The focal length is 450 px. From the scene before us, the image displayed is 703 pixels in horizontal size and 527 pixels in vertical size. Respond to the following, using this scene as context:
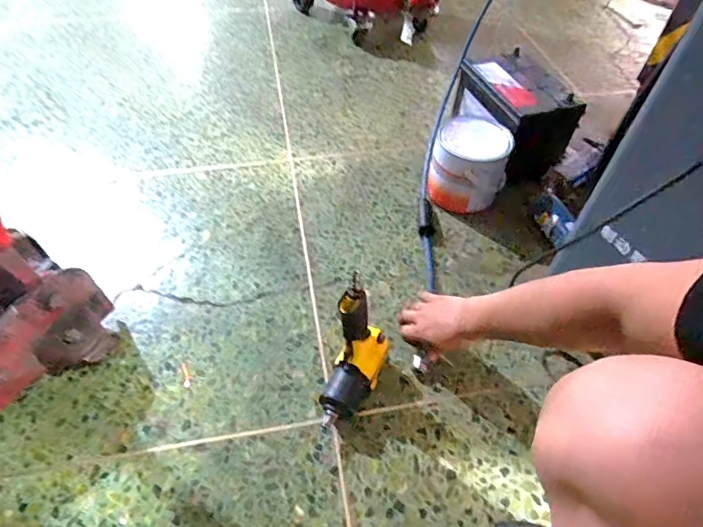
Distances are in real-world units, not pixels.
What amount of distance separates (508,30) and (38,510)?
1.63 meters

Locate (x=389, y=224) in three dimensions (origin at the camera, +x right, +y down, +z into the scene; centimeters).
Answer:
(8.1, -8.3, 97.4)

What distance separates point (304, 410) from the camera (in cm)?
71.8

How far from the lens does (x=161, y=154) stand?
1.09 m

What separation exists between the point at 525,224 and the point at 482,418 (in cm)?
44.4

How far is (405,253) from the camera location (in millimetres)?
921

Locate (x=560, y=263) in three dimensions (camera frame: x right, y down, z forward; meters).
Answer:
(0.340, 0.001, 0.738)

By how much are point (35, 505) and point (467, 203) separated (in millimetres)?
898

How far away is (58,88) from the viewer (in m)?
1.25

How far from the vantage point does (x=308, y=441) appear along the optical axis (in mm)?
690

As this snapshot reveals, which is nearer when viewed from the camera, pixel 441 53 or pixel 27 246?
pixel 27 246

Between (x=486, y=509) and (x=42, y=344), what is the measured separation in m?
0.70

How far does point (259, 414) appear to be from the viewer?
711mm

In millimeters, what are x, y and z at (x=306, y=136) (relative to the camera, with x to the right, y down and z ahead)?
(-114, -319, 1140)

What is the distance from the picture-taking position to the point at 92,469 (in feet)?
2.16

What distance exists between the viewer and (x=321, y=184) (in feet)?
3.40

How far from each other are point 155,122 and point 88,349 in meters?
0.66

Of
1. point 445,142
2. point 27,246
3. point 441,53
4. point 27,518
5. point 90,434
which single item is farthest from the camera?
point 441,53

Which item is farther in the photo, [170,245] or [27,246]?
[170,245]

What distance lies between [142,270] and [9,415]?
31.3 centimetres

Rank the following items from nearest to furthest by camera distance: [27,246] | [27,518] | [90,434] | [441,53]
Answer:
[27,518]
[90,434]
[27,246]
[441,53]

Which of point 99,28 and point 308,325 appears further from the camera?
point 99,28

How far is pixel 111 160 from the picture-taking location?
3.528 feet
